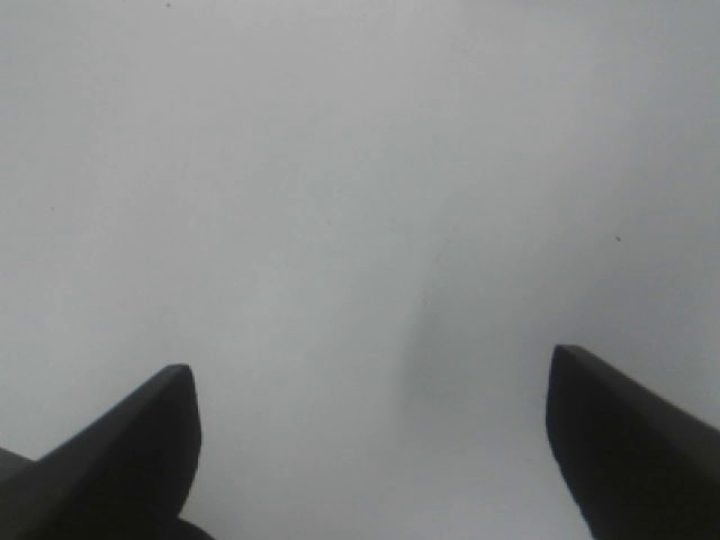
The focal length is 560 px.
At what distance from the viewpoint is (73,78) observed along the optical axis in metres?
0.306

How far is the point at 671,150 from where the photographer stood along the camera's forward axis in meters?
0.287

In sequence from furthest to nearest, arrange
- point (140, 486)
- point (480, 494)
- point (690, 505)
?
point (480, 494)
point (140, 486)
point (690, 505)

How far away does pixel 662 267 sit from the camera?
0.921ft

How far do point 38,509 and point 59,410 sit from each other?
259 mm

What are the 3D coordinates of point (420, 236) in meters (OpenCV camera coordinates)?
(0.031, -0.006, 0.288)

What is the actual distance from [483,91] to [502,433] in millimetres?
173

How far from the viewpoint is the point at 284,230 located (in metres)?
0.291

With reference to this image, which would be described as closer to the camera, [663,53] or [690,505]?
[690,505]

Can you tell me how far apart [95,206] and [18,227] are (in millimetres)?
42

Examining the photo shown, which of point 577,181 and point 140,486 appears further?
point 577,181

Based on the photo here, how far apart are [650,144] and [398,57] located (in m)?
0.136

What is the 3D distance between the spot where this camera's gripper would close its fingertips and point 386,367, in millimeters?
164

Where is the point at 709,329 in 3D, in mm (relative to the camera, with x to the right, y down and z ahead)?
(170, 39, 276)

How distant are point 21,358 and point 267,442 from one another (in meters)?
0.134

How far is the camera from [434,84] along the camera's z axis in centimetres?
29.6

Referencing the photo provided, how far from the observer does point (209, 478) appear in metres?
0.281

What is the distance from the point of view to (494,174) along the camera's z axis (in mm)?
290

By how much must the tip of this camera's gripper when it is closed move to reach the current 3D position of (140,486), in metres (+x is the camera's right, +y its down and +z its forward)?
(-0.036, 0.008, -0.027)

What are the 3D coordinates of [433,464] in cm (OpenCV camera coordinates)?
(3.6, 10.5, 27.6)

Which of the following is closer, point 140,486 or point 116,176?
point 140,486

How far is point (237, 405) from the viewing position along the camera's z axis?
11.17 inches

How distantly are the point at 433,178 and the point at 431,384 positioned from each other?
104 mm

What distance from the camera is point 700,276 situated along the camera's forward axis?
0.916ft

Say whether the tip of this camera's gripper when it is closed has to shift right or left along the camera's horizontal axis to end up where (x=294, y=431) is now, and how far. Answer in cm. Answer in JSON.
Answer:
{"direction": "left", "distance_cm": 3.3}

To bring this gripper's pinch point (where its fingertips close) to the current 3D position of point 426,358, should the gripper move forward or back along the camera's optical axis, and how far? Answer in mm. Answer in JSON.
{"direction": "forward", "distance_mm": 161}

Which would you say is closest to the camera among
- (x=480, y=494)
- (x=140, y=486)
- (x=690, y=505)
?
(x=690, y=505)
